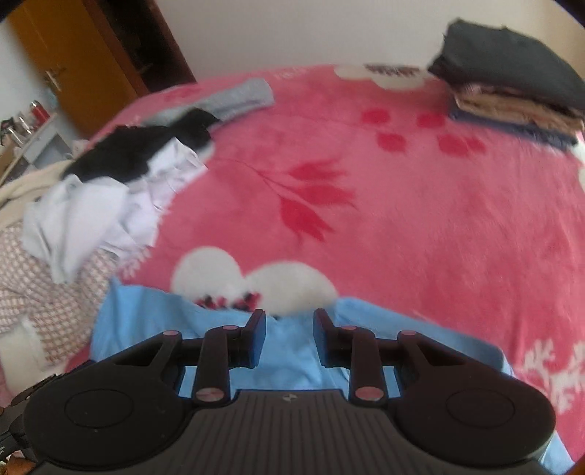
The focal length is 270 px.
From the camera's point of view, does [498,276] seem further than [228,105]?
No

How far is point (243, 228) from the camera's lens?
1.028ft

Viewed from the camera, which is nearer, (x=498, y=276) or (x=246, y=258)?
(x=498, y=276)

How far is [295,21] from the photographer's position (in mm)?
981

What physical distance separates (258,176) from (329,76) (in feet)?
1.02

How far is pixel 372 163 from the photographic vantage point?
0.32m

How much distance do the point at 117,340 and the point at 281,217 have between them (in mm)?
251

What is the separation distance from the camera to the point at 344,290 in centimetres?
24.3

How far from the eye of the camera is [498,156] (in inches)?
10.50

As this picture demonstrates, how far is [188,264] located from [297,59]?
1.34m

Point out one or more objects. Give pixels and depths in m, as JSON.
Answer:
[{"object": "light blue smooth-fabric garment", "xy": [289, 351], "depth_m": 0.217}, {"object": "pink plush floral blanket", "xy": [402, 219], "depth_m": 0.264}]

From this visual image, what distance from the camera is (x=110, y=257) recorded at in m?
0.30

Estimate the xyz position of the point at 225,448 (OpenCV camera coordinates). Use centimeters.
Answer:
(-1.2, 3.8, 4.1)

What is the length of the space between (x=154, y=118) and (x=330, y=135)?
34.0 cm

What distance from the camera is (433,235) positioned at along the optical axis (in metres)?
0.24

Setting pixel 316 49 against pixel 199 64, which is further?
pixel 199 64

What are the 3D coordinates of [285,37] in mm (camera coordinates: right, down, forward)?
(-24, -1076, 1079)

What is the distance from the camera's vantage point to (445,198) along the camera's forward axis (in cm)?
26.2
